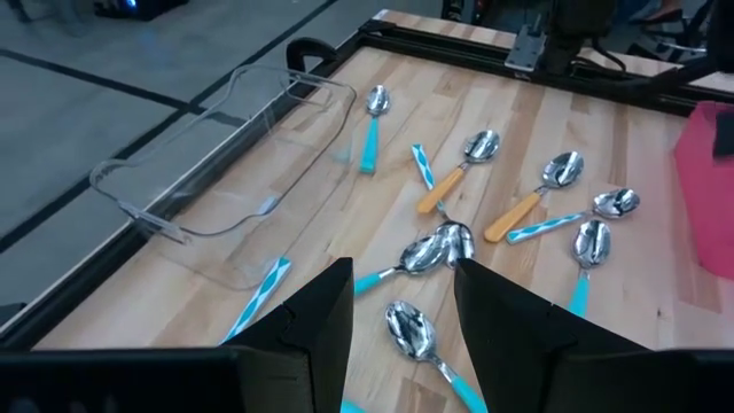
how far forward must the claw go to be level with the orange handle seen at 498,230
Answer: 11.7 inches
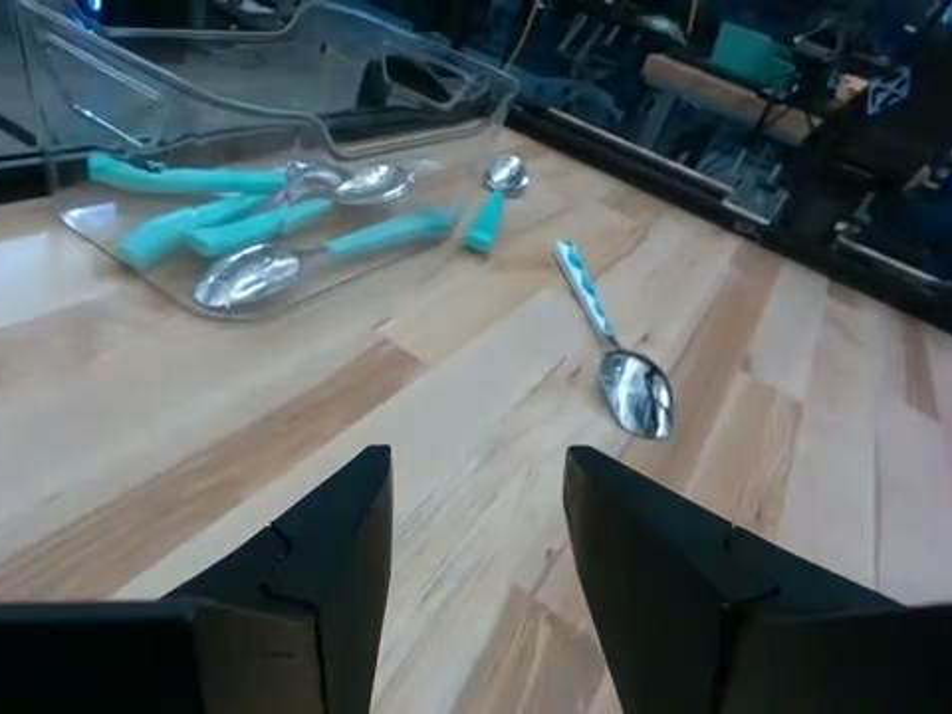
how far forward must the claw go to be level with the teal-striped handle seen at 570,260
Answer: 14.3 inches
